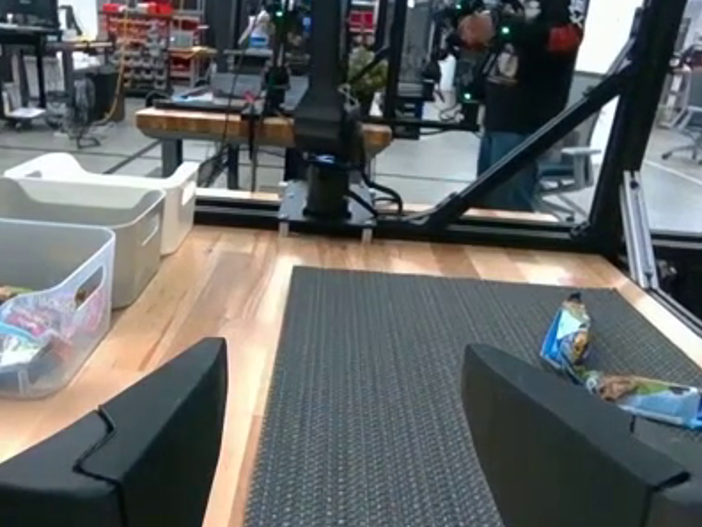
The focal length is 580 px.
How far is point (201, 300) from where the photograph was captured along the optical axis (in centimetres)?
55.2

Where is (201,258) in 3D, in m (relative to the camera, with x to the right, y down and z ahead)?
(-0.175, -0.006, 0.657)

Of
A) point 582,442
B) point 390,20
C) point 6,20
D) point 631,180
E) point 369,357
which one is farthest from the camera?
point 6,20

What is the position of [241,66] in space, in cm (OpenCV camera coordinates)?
(-44.0, -78.7, 227.7)

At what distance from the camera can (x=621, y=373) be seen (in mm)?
497

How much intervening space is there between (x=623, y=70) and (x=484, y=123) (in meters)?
1.39

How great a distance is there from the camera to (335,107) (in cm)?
70.3

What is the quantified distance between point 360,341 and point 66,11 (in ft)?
15.85

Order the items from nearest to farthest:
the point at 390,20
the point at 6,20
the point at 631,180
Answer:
the point at 631,180
the point at 390,20
the point at 6,20

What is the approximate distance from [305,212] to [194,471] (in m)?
0.71

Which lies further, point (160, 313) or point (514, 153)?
point (514, 153)

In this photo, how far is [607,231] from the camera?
78.0 cm

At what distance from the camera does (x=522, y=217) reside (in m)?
0.85

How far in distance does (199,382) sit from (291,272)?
1.830ft

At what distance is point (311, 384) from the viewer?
0.44 m

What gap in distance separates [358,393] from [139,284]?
249 mm

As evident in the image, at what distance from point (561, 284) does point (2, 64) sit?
4.80m

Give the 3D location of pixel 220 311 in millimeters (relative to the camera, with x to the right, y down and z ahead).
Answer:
(-124, 45, 536)

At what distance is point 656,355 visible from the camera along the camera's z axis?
0.53 metres

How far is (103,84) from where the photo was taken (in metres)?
4.39

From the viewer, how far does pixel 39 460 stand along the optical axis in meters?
0.06

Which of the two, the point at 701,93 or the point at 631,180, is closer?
the point at 631,180

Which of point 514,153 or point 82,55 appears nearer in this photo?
point 514,153
